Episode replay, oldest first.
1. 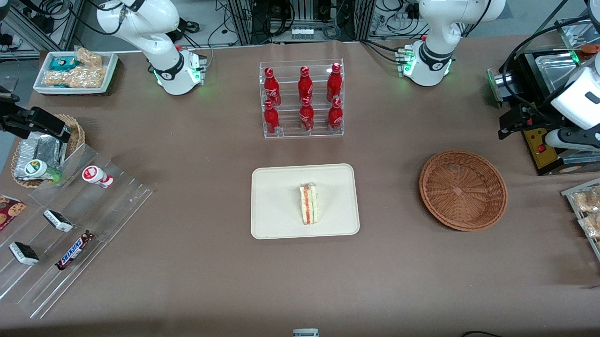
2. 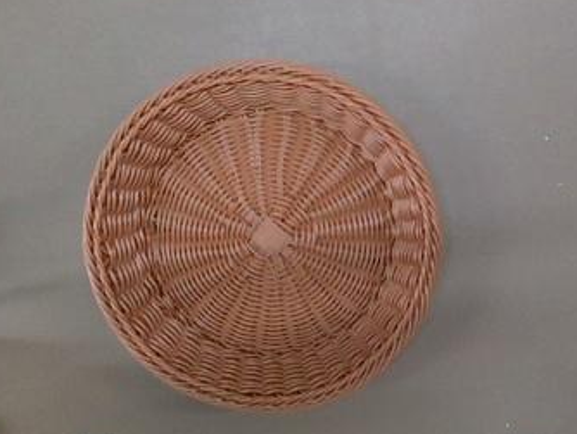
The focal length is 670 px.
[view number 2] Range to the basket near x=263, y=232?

about 599 mm

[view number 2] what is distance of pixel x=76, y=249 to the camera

about 629 mm

